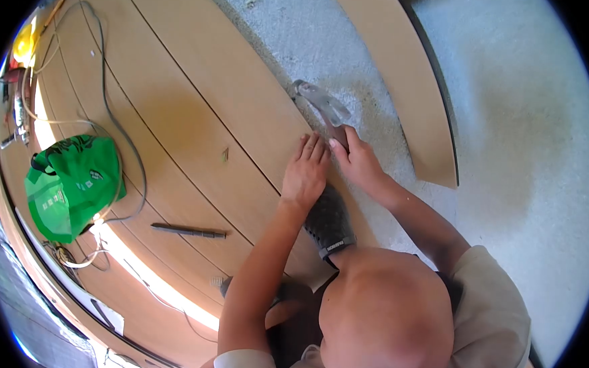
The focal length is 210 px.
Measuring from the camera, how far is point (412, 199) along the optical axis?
14.58 inches

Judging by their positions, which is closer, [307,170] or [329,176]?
[307,170]

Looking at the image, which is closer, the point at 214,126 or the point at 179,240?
the point at 214,126

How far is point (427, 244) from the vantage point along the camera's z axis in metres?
0.34

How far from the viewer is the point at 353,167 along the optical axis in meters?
0.38

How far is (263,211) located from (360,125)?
1.072 feet

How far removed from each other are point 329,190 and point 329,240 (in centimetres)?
11.9

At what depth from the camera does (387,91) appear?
1.495 ft

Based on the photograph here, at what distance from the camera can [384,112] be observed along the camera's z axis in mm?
480

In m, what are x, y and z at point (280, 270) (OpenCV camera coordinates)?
(-0.025, 0.148, 0.334)

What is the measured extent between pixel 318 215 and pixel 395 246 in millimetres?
386

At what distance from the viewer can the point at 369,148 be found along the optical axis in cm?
38.9

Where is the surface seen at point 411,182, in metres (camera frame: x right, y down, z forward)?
(0.367, -0.006, 0.571)

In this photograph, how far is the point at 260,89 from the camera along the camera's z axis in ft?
1.32

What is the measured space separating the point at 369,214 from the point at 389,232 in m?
0.13

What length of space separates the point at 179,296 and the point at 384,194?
0.75 m

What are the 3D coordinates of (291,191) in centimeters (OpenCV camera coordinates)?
(-0.6, 1.6, 41.2)

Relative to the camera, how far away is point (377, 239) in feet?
2.09

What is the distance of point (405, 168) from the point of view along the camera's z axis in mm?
552

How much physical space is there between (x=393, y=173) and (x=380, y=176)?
0.20m
